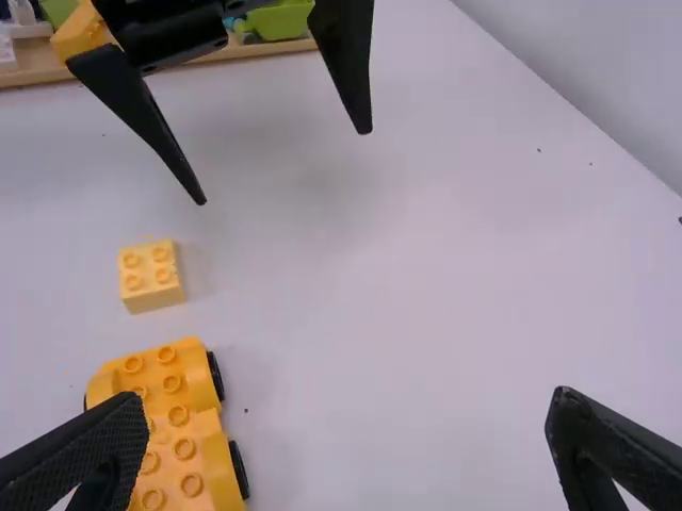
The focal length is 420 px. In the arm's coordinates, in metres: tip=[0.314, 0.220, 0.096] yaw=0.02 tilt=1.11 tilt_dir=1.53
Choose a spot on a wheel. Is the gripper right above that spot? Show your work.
Wheel: at (238, 463)
Going straight down, the gripper lands at: (315, 500)
Error right in the picture ≈ -0.037 m
Error up in the picture ≈ 0.013 m
Picture right, in the arm's axes = (cos(yaw), sin(yaw)) = (cos(0.02), sin(0.02)) = (1.000, 0.020)
Picture up, in the arm's axes = (-sin(yaw), cos(yaw)) = (-0.020, 1.000)
Move = error right * picture right + error up * picture up = -0.037 * (1.000, 0.020) + 0.013 * (-0.020, 1.000) = (-0.037, 0.012) m
Goal = tip + move = (0.314, 0.220) + (-0.037, 0.012) = (0.277, 0.232) m
Length of the move = sqrt((-0.037)^2 + 0.012^2) = 0.039 m
Lined up (within 0.02 m)? 0.039 >= 0.02, so no
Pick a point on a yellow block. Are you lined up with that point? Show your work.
Yellow block: at (150, 282)
Going straight down, the gripper lands at: (315, 500)
Error right in the picture ≈ -0.099 m
Error up in the picture ≈ 0.105 m
Picture right, in the arm's axes = (cos(yaw), sin(yaw)) = (cos(0.02), sin(0.02)) = (1.000, 0.020)
Picture up, in the arm's axes = (-sin(yaw), cos(yaw)) = (-0.020, 1.000)
Move = error right * picture right + error up * picture up = -0.099 * (1.000, 0.020) + 0.105 * (-0.020, 1.000) = (-0.101, 0.103) m
Goal = tip + move = (0.314, 0.220) + (-0.101, 0.103) = (0.213, 0.323) m
Length of the move = sqrt((-0.101)^2 + 0.103^2) = 0.144 m
Lined up (within 0.02 m)? 0.144 >= 0.02, so no
